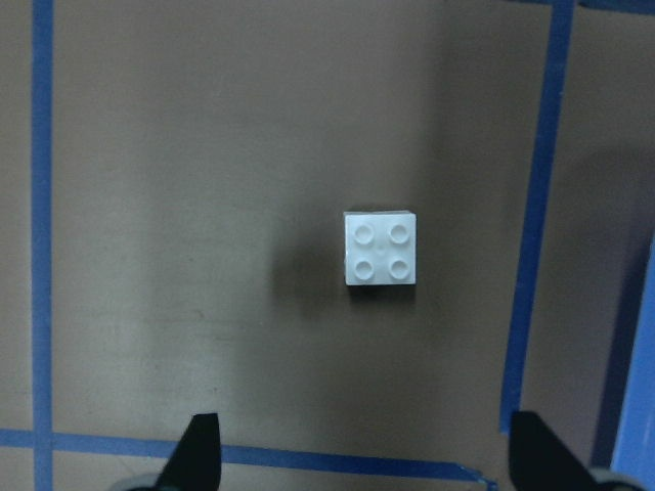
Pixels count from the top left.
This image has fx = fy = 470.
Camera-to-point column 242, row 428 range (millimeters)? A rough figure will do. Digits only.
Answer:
248
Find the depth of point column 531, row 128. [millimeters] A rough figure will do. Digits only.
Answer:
223
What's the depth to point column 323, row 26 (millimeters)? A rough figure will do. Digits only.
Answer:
218
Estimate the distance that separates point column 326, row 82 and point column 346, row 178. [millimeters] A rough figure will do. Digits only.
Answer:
46
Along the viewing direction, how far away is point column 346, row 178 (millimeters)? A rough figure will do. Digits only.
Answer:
228
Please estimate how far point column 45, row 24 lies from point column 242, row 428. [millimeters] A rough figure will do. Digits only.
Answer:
218
